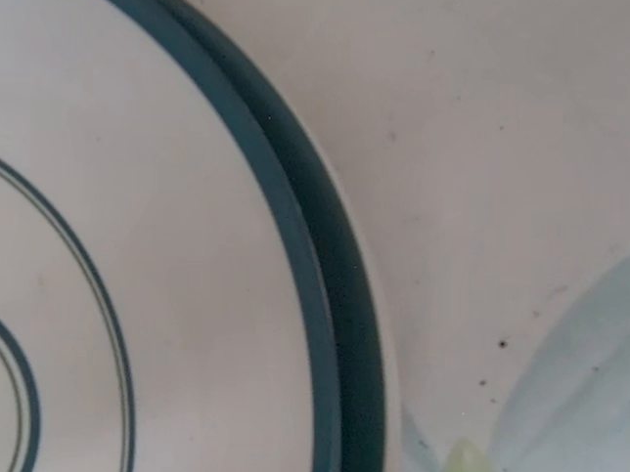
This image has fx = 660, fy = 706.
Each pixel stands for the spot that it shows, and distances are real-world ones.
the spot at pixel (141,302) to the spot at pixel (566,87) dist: 9.7 centimeters
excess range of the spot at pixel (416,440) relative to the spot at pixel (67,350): 2.1 centimeters
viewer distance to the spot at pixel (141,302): 11.9 centimeters
